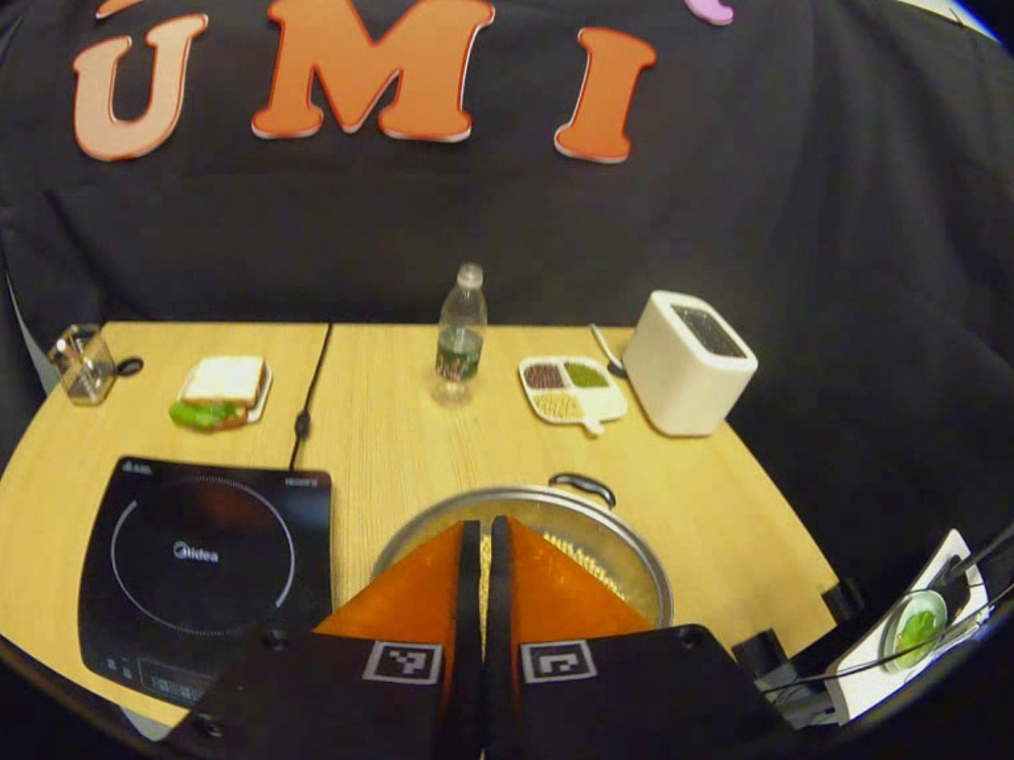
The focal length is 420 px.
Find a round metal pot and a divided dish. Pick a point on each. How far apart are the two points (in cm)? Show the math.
Round metal pot: at (614, 530), depth: about 33.6 cm
Divided dish: at (569, 388), depth: about 59.0 cm
Gap across the image: about 11.9 cm
Depth gap = 59.0 - 33.6 = 25.4 cm
Straight-line distance = sqrt(gap across the image^2 + depth gap^2) = sqrt(11.9^2 + 25.4^2) = 28.0 cm
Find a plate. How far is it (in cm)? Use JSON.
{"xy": [258, 407], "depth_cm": 46.6}
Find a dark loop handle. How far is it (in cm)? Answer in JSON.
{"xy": [583, 483], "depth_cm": 42.8}
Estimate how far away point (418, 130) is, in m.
0.532
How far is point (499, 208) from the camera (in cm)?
62.5
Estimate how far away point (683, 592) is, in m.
0.325
